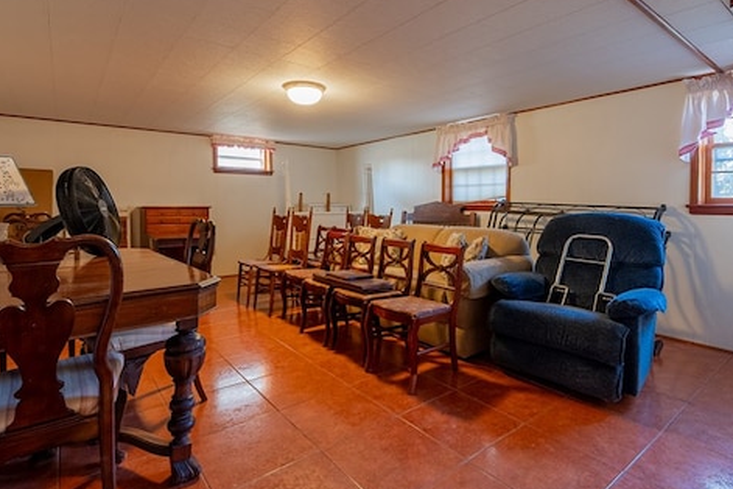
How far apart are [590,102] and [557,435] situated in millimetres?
3110

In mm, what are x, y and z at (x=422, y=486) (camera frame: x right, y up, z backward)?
(224, -940, -1697)

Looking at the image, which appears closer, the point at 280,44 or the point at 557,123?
the point at 280,44

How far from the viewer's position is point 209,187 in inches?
241

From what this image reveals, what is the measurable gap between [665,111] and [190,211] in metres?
5.36

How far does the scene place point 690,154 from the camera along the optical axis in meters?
3.16

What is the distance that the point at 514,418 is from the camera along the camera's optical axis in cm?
219

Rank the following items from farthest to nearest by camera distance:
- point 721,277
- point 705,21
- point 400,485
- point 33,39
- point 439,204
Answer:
1. point 439,204
2. point 721,277
3. point 33,39
4. point 705,21
5. point 400,485

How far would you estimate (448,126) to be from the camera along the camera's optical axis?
507 cm

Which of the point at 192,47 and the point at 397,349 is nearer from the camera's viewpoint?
the point at 192,47

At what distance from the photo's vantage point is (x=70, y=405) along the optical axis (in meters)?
1.33

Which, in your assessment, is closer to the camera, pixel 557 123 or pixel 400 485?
pixel 400 485

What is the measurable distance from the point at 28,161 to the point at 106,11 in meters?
3.72

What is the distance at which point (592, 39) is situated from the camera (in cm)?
244

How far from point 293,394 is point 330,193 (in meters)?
5.27

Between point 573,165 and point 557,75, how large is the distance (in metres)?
1.12

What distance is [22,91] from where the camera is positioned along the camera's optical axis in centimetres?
379

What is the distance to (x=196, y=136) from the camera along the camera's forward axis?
19.5 ft

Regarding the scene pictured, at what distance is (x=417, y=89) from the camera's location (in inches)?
142

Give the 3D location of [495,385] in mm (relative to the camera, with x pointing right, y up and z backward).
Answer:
(799, -852, -2581)

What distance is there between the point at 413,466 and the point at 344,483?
11.8 inches

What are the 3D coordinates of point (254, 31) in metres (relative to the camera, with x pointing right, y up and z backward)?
(-0.67, 1.29, -2.40)

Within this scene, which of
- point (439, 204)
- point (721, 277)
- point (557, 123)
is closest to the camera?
point (721, 277)
